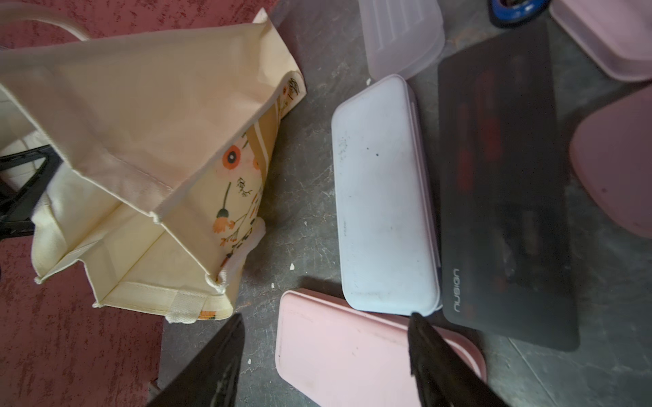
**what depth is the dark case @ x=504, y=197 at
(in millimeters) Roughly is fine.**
Approximately 151 mm.

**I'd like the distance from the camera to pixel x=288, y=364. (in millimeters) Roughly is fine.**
It's roughly 251 mm from the lens.

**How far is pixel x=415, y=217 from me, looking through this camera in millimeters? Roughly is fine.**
182 mm from the camera.

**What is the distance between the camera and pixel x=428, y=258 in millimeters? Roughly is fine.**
The camera is 172 mm from pixel x=428, y=258.

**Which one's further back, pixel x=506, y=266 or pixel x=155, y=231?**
My answer is pixel x=155, y=231.

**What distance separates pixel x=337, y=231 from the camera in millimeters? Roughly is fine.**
Close to 269 mm.

